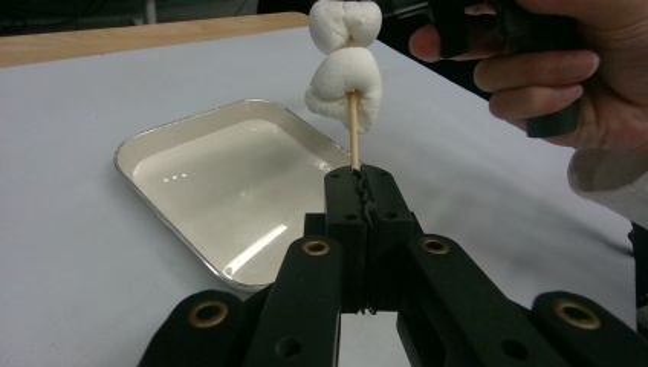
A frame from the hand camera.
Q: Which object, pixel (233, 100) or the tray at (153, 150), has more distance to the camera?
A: pixel (233, 100)
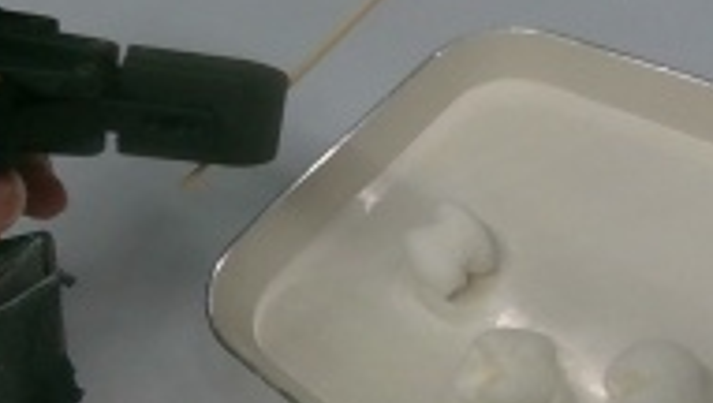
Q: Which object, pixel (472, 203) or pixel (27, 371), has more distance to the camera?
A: pixel (472, 203)
